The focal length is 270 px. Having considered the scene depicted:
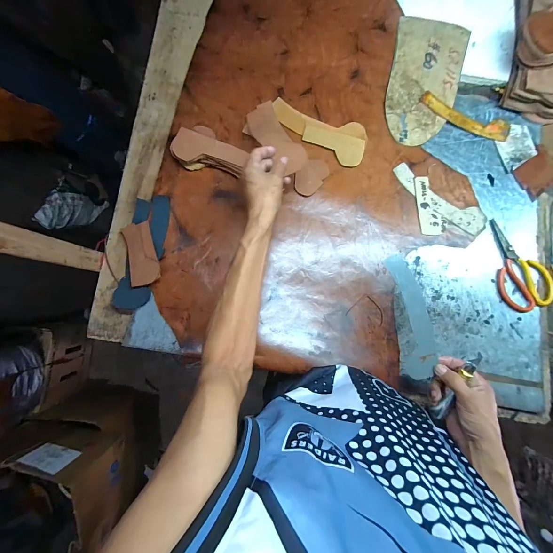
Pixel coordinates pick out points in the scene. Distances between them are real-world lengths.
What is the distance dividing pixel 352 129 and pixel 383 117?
3.01 inches

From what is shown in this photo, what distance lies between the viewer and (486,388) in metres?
0.401

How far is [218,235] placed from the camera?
52.6 cm

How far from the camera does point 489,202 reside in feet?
1.829

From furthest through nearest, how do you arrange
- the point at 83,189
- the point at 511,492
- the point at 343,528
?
the point at 83,189
the point at 511,492
the point at 343,528

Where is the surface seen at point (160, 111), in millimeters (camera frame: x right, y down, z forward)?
(-239, -340, 558)

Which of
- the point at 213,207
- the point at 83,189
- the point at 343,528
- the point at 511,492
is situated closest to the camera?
the point at 343,528

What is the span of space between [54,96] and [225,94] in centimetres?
104.0

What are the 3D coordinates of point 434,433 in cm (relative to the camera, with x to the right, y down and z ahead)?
(20.0, 19.8, 34.1)

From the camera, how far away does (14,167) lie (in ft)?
3.146

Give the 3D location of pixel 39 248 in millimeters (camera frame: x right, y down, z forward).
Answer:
(-341, -40, 390)

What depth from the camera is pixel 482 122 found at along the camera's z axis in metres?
0.580

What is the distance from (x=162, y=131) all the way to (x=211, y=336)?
0.451 meters

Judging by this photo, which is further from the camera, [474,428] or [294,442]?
[474,428]

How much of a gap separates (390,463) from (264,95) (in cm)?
65.7

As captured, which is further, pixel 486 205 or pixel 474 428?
pixel 486 205

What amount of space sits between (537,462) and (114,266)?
1925mm

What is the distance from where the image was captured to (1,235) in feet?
1.121

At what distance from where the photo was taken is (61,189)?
1.184 metres

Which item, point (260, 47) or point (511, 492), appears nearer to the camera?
point (511, 492)

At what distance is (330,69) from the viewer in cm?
57.5

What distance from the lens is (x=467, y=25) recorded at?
0.597m

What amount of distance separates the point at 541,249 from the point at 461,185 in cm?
20.7
